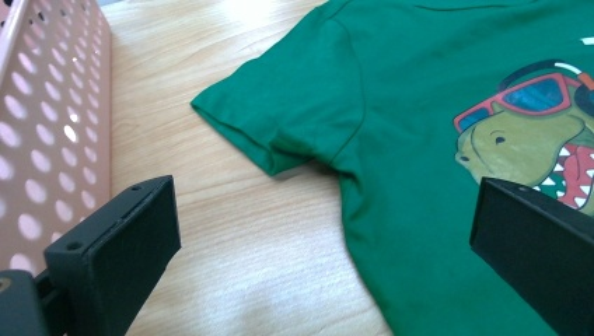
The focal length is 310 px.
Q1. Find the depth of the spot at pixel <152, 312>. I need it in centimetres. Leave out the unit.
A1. 13.7

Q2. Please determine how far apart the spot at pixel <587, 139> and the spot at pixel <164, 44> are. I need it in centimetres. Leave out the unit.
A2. 29.8

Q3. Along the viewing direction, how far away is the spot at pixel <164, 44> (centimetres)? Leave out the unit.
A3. 25.5

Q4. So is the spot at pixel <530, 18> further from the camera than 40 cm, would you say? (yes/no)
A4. No

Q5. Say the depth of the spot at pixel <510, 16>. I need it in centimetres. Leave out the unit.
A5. 22.5

